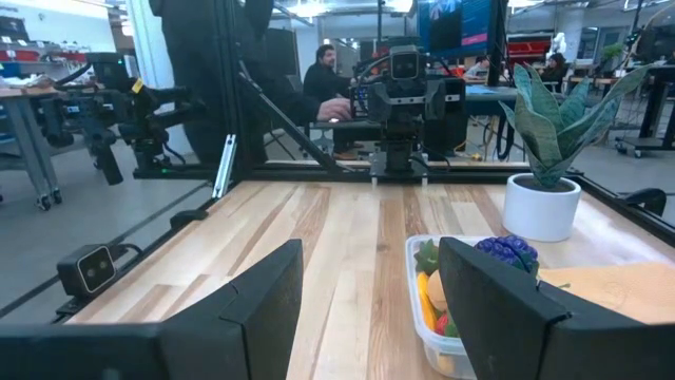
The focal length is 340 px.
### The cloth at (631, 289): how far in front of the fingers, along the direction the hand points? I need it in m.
0.192 m.

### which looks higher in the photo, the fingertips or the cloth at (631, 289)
The fingertips.

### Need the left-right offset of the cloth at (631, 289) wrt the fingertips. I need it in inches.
Right: 11.2 in.

